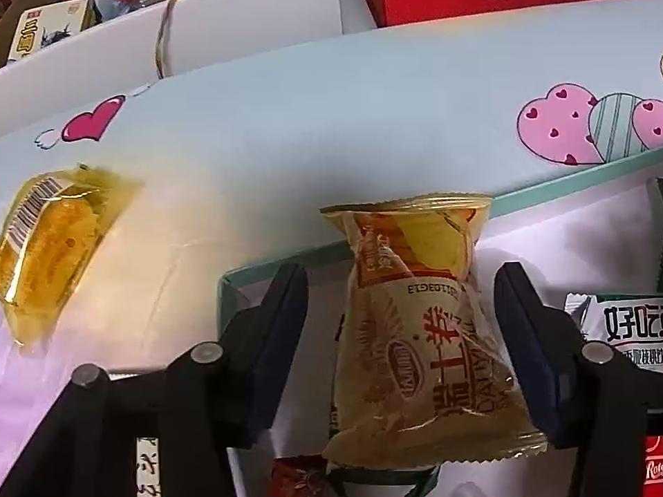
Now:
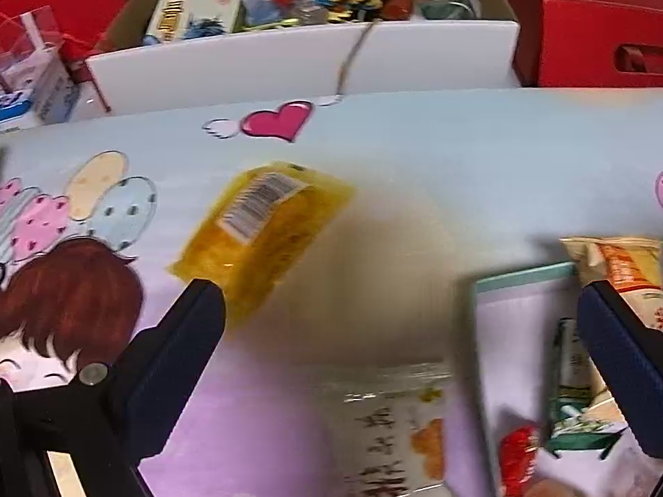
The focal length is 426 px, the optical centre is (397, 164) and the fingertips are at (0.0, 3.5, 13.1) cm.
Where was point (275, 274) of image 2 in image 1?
[72, 278]
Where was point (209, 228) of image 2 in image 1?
[1, 242]
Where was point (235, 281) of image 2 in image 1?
[17, 292]
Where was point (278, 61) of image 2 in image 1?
[101, 58]
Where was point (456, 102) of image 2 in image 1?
[268, 63]
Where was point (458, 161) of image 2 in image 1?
[256, 131]
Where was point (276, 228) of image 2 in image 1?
[50, 233]
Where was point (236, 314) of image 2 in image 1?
[31, 323]
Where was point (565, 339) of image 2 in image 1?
[340, 344]
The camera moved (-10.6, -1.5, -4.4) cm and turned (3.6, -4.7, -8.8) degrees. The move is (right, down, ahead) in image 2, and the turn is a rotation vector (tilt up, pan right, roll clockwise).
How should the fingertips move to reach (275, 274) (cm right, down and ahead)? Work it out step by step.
Match in image 1: (72, 278)
Lens distortion: too large to triangulate
Depth by eye ≈ 23.1 cm
Right of the camera ≈ -7.0 cm
Down from the camera ≈ 6.3 cm
Offset = (right, down, depth) - fingertips = (-7.0, 6.3, 23.1) - (0.0, 3.5, 13.1) = (-7.0, 2.8, 10.0) cm
Would the fingertips close on that exact spot? no
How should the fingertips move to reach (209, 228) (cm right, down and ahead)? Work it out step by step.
Match in image 1: (1, 242)
Lens distortion: too large to triangulate
Depth by eye ≈ 20.8 cm
Right of the camera ≈ -10.0 cm
Down from the camera ≈ 3.4 cm
Offset = (right, down, depth) - fingertips = (-10.0, 3.4, 20.8) - (0.0, 3.5, 13.1) = (-10.0, -0.1, 7.7) cm
Would the fingertips close on that exact spot? no
